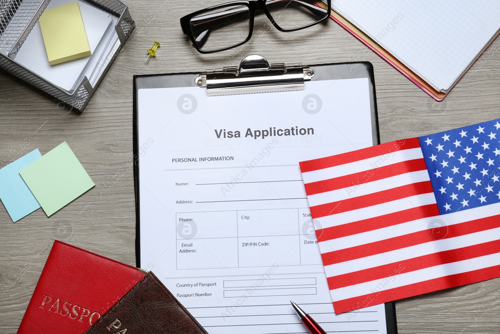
Input: Looking at the picture, what's the actual width of the green sticky note near <57, 178>? A rough figure will do. Reply in plain English.
Output: A gripper closing on the green sticky note near <57, 178> needs an opening of about 49 millimetres.
Input: how long is the silver clip on clipboard near <255, 77> actually, not in the image
A rough figure will do. Reply in plain English.
Output: In real life, the silver clip on clipboard near <255, 77> is about 103 millimetres long.
